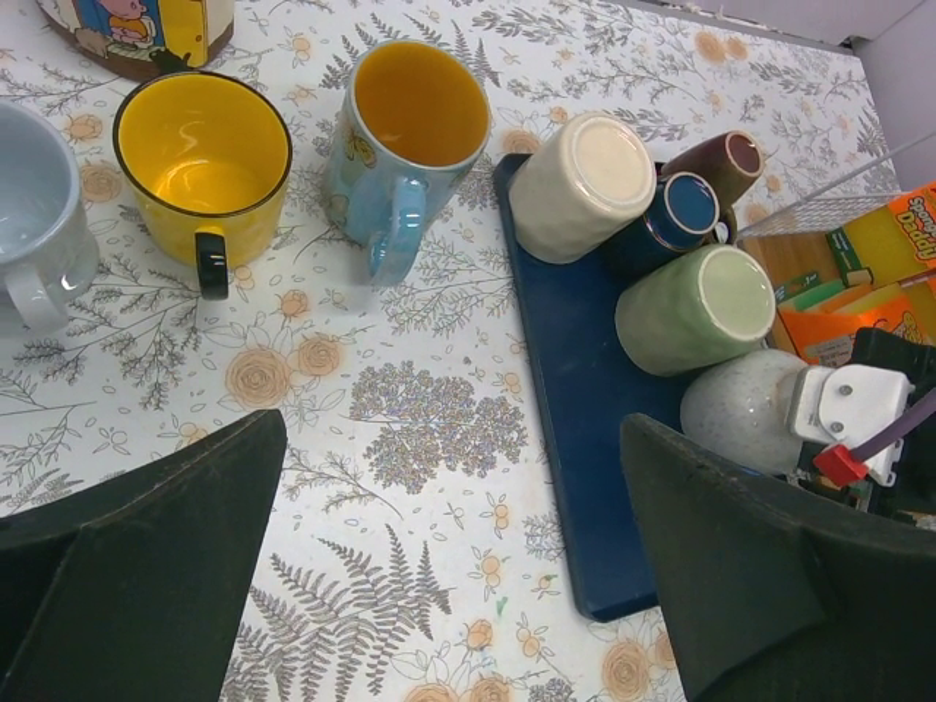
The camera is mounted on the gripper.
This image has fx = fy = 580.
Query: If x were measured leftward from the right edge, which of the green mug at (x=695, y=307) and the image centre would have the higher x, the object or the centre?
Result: the centre
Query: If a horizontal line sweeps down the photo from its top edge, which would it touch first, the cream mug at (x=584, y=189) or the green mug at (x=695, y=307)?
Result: the cream mug
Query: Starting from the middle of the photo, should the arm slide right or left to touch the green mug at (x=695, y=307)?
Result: right
